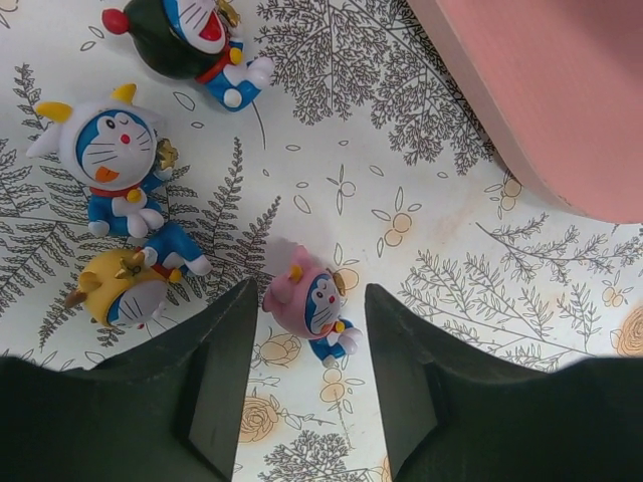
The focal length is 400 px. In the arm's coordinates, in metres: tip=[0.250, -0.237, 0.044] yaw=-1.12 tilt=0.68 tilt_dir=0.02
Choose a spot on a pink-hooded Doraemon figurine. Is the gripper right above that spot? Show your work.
Pink-hooded Doraemon figurine: pixel (319, 306)
Where the gripper would land: (310, 292)
Gap right in the picture ~ 0.003 m
Gap up in the picture ~ -0.005 m
Picture right, in the arm's axes = (cos(yaw), sin(yaw)) = (cos(-1.12), sin(-1.12)) = (0.436, -0.900)
Picture up, in the arm's axes = (-sin(yaw), cos(yaw)) = (0.900, 0.436)
Move = gap right * picture right + gap up * picture up = 0.003 * (0.436, -0.900) + (-0.005) * (0.900, 0.436) = (-0.003, -0.005) m
Goal = tip + move = (0.250, -0.237) + (-0.003, -0.005) = (0.247, -0.242) m
Distance to move = sqrt((-0.003)**2 + (-0.005)**2) = 0.006 m
Lined up (within 0.02 m)? 0.006 < 0.02, so yes
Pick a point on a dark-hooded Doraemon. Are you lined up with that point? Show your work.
Dark-hooded Doraemon: pixel (191, 40)
Where the gripper would land: (310, 292)
Gap right in the picture ~ -0.037 m
Gap up in the picture ~ 0.084 m
Picture right, in the arm's axes = (cos(yaw), sin(yaw)) = (cos(-1.12), sin(-1.12)) = (0.436, -0.900)
Picture up, in the arm's axes = (-sin(yaw), cos(yaw)) = (0.900, 0.436)
Move = gap right * picture right + gap up * picture up = -0.037 * (0.436, -0.900) + 0.084 * (0.900, 0.436) = (0.059, 0.070) m
Goal = tip + move = (0.250, -0.237) + (0.059, 0.070) = (0.309, -0.167) m
Distance to move = sqrt(0.059**2 + 0.070**2) = 0.092 m
Lined up (within 0.02 m)? 0.092 >= 0.02, so no
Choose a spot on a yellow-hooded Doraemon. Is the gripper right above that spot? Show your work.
Yellow-hooded Doraemon: pixel (126, 291)
Where the gripper would land: (310, 292)
Gap right in the picture ~ -0.063 m
Gap up in the picture ~ 0.008 m
Picture right, in the arm's axes = (cos(yaw), sin(yaw)) = (cos(-1.12), sin(-1.12)) = (0.436, -0.900)
Picture up, in the arm's axes = (-sin(yaw), cos(yaw)) = (0.900, 0.436)
Move = gap right * picture right + gap up * picture up = -0.063 * (0.436, -0.900) + 0.008 * (0.900, 0.436) = (-0.020, 0.060) m
Goal = tip + move = (0.250, -0.237) + (-0.020, 0.060) = (0.230, -0.177) m
Distance to move = sqrt((-0.020)**2 + 0.060**2) = 0.063 m
Lined up (within 0.02 m)? 0.063 >= 0.02, so no
